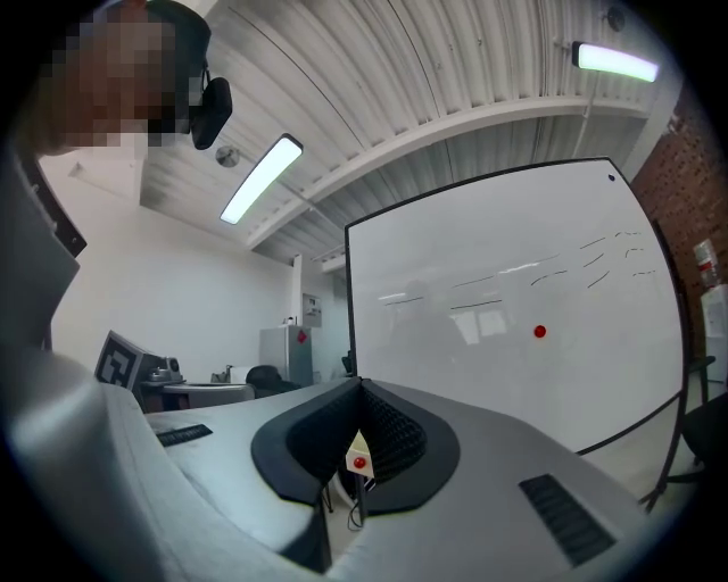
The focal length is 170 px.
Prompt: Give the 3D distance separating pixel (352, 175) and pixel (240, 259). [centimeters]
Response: approximately 230.5 centimeters

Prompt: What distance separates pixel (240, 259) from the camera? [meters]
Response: approximately 2.581 meters

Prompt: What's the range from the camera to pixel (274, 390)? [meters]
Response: approximately 1.075 meters

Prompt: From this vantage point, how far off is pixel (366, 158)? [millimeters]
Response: approximately 1553 millimeters

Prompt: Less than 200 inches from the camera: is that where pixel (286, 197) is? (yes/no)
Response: yes

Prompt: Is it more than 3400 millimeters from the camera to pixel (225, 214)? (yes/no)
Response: no

